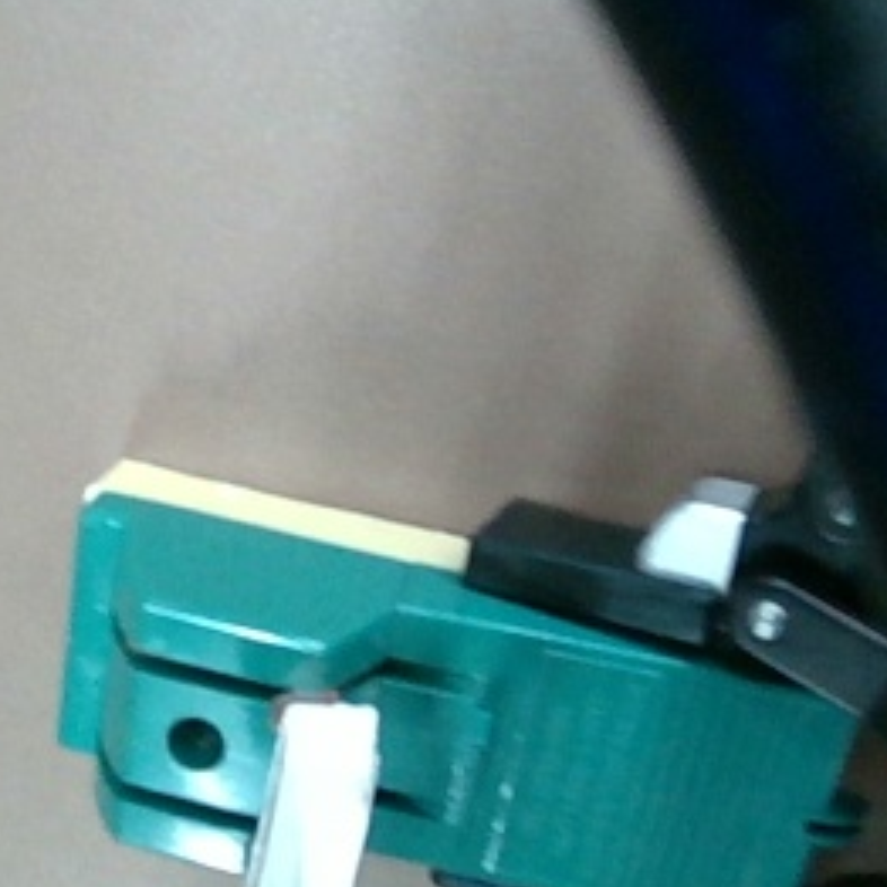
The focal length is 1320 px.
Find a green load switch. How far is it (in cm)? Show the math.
Pixel: (567, 760)
Edges: (70, 641), (835, 819)
Size in pixels = √((835 - 70)² + (819 - 641)²) = 785 px
Physical size ≈ 11.5 cm
Depth = focal length · physical size / size in pixels = 1320 · 11.5 / 785 = 19.3 cm
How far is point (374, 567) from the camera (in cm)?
19.3
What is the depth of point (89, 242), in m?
0.210
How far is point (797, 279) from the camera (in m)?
0.147
